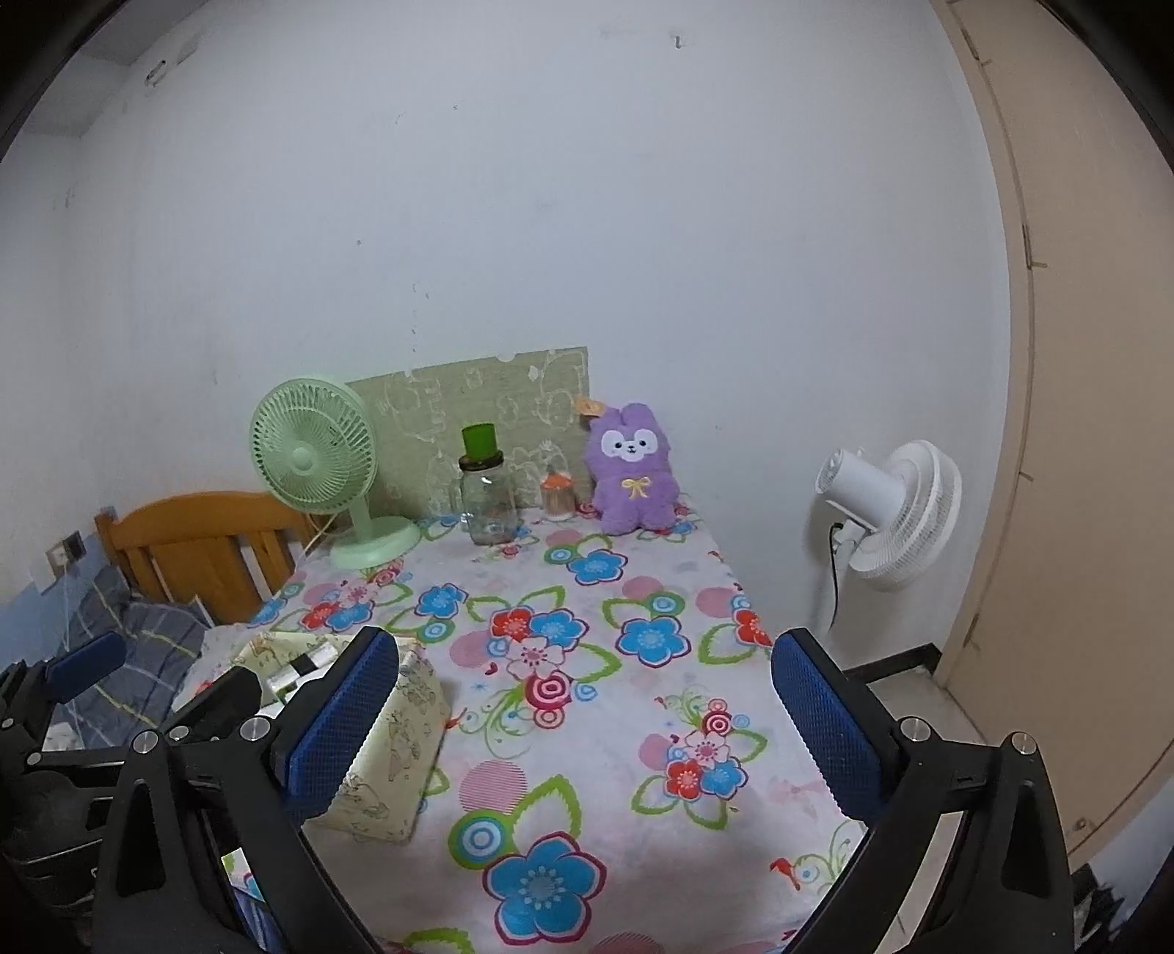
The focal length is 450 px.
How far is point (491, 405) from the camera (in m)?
0.772
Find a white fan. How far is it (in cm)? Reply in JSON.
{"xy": [902, 505], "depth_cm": 63.9}
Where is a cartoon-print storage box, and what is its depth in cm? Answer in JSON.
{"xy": [376, 803], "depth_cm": 23.1}
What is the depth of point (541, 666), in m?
0.448
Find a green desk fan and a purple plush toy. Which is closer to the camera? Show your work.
Green desk fan: pixel (312, 435), depth ≈ 54.6 cm
Purple plush toy: pixel (625, 455), depth ≈ 70.3 cm
Compare the depths: 54.6 < 70.3
Closer to the camera: green desk fan
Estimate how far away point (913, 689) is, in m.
1.053
